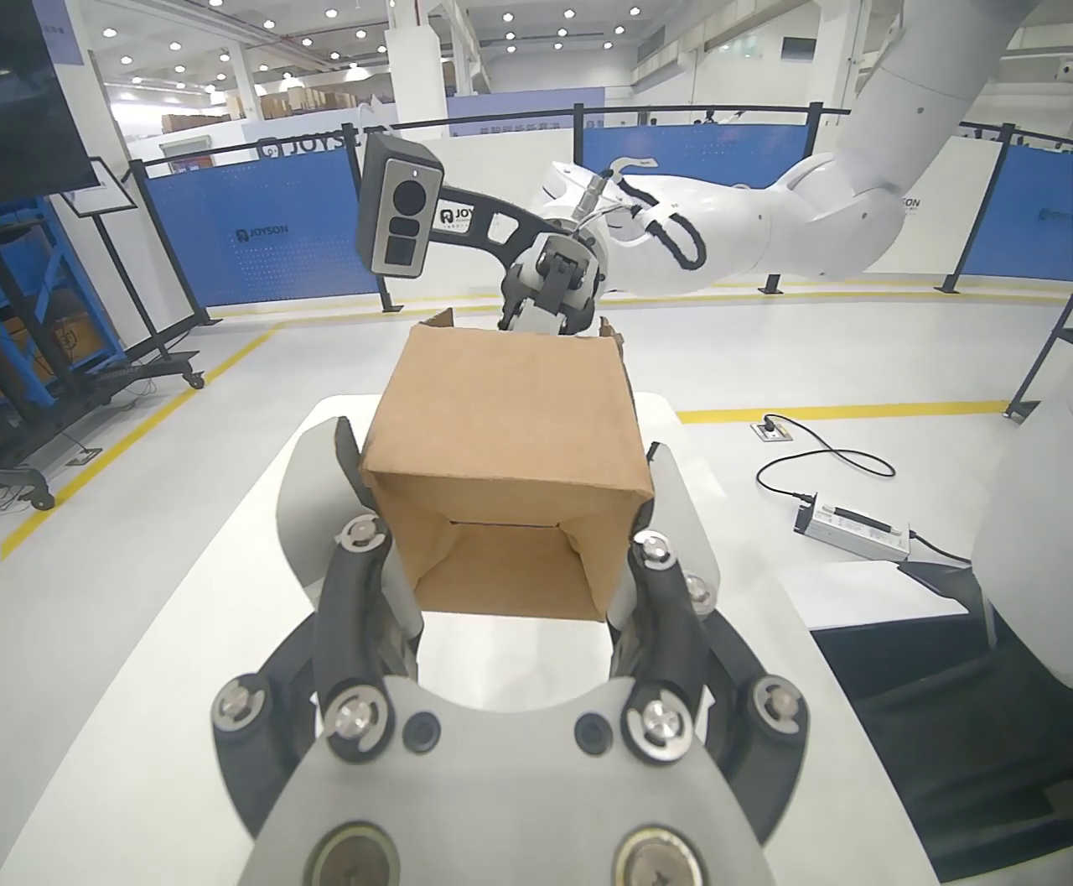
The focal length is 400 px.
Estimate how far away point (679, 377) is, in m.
2.003
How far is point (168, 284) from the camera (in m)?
2.796
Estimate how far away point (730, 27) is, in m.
3.893
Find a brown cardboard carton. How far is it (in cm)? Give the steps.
Location: (505, 469)
Opposite edges: (362, 462), (651, 483)
Size in pixels = sqrt((651 - 362)**2 + (483 - 462)**2) = 290 px
Physical size ~ 7.4 cm
Depth = focal length * physical size / size in pixels = 400 * 7.4 / 290 = 10.2 cm
